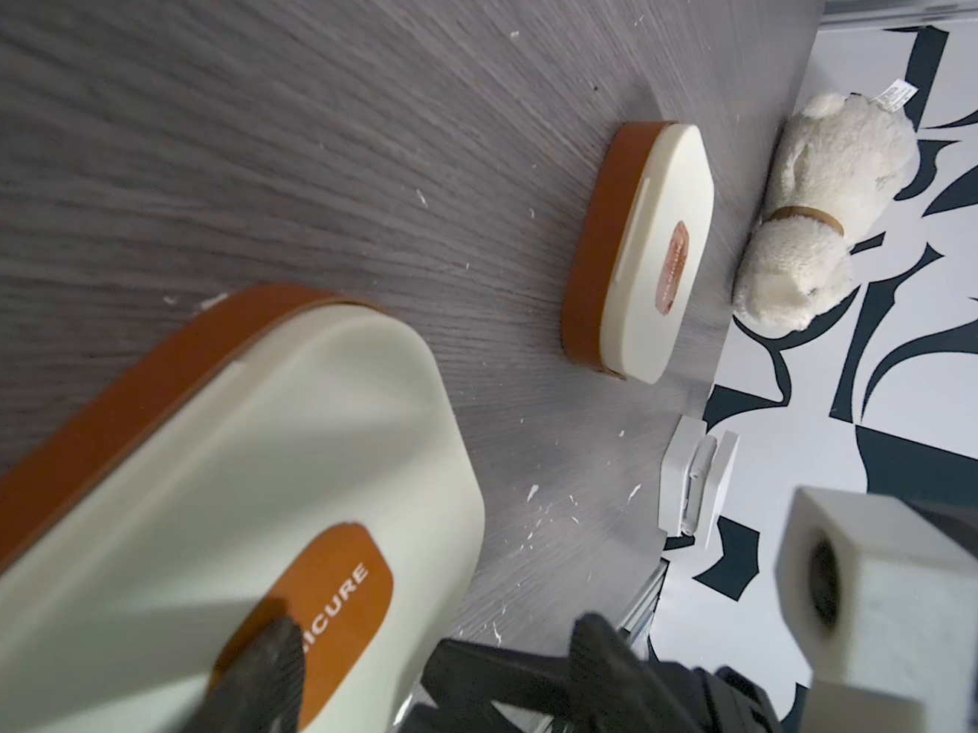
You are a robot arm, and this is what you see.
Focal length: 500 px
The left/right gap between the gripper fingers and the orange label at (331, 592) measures 1.7 cm left.
